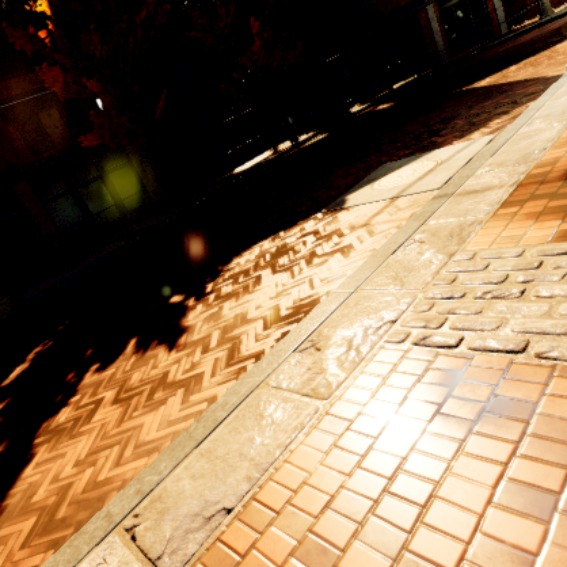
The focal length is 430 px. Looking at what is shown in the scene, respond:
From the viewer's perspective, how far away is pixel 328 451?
7.63 ft

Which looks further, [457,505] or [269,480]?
[269,480]

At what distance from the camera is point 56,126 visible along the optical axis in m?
16.5

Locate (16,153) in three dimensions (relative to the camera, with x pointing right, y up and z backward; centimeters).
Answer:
(-1021, 493, -1557)

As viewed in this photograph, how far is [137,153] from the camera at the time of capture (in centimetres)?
1801

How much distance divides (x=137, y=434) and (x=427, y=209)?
368cm

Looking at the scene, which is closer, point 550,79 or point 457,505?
point 457,505

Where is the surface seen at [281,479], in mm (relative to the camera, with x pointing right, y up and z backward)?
(-24, -1019, -2258)

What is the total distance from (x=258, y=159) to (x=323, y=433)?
20.0 m

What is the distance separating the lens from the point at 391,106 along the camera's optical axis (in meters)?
17.5

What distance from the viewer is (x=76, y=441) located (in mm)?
3743

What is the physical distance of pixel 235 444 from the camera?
2.62m

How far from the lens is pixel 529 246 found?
333 cm

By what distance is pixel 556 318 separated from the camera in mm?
2532

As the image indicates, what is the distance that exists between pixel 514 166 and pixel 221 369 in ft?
12.5

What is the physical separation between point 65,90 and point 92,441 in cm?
1405

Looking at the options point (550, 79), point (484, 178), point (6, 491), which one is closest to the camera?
point (6, 491)

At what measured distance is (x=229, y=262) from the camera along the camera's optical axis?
6.99m

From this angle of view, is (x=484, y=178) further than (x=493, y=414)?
Yes

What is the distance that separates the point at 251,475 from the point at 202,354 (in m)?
2.09

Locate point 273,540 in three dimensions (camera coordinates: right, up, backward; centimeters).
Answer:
(-6, -116, -195)

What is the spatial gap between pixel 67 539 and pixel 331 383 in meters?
1.98

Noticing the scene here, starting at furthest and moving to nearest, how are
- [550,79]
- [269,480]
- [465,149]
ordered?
[550,79], [465,149], [269,480]
